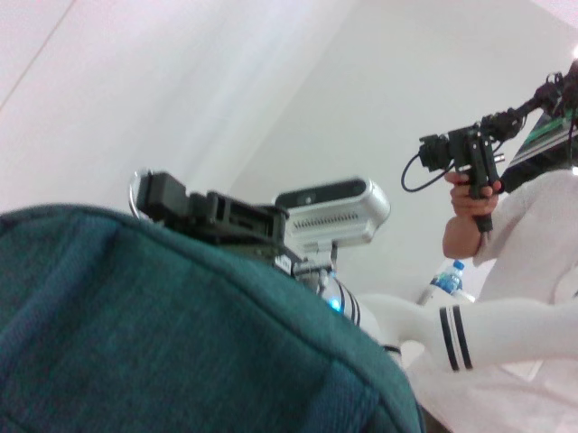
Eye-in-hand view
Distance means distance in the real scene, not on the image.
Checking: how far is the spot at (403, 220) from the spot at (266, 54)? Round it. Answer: 67 centimeters
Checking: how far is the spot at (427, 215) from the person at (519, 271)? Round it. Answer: 59 centimeters
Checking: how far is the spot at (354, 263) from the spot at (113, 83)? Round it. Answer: 103 centimeters
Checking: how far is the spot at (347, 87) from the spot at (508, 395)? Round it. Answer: 101 centimeters
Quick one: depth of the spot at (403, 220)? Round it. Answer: 163 centimeters
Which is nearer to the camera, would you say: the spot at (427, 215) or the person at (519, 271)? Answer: the person at (519, 271)
